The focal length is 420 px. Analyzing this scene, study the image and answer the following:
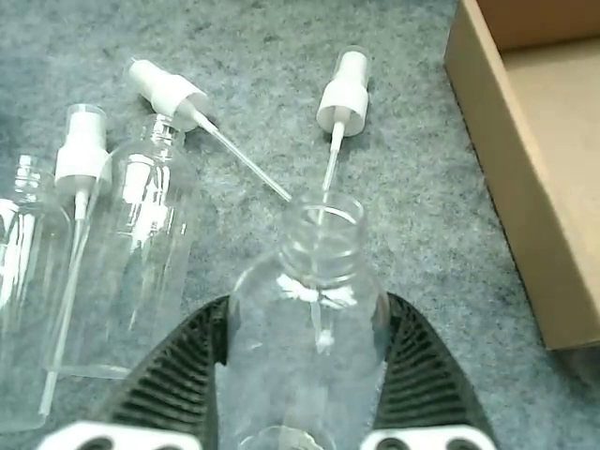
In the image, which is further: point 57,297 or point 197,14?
point 197,14

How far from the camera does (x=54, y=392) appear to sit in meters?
0.17

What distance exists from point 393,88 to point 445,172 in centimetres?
5.4

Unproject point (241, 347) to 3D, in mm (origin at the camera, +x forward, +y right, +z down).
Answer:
(120, -20, 34)

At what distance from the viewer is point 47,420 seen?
167 millimetres

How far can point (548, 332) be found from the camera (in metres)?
0.16

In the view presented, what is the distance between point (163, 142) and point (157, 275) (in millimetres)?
59

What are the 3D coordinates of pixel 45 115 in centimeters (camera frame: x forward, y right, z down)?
(22.3, -13.9, -5.8)

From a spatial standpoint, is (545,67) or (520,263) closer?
(520,263)

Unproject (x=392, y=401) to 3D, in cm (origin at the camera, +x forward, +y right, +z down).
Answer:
(9.0, 1.7, 3.8)

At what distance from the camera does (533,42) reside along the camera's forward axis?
0.719 feet

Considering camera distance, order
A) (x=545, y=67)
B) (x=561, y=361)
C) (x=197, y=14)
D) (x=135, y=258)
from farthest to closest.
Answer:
(x=197, y=14)
(x=545, y=67)
(x=135, y=258)
(x=561, y=361)

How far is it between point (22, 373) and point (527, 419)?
0.20 m

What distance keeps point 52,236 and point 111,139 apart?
0.06 m

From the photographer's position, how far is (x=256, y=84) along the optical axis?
0.22m

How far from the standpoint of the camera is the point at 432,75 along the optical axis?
0.726 feet

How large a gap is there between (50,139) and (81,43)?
64 mm

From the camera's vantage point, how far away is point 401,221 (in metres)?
0.19

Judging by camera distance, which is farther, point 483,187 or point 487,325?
point 483,187

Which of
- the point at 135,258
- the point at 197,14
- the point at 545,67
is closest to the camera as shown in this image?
the point at 135,258

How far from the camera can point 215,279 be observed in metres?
0.19

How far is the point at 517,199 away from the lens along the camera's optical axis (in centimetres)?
16.8

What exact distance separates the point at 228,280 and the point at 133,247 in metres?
0.05
